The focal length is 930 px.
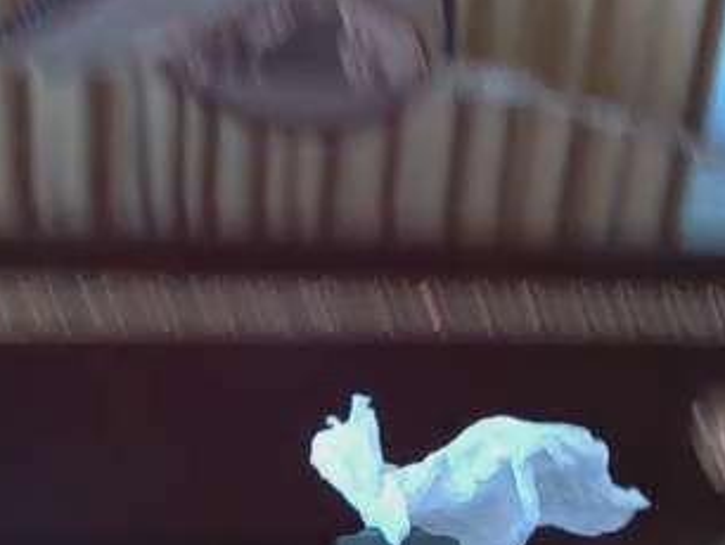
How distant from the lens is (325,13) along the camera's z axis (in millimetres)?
1661

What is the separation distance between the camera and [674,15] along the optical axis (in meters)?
2.66

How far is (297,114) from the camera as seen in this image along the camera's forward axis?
166.3 centimetres

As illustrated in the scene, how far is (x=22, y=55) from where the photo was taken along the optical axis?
5.895 ft

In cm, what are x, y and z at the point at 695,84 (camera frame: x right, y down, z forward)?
(95.2, -53.6, 270.6)

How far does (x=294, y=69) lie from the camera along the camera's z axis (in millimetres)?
1660

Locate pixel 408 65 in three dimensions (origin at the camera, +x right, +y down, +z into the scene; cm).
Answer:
(8.4, -37.4, 171.3)

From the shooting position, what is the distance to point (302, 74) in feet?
5.45

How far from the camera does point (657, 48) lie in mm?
2685

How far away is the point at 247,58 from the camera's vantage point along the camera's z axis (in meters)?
1.65
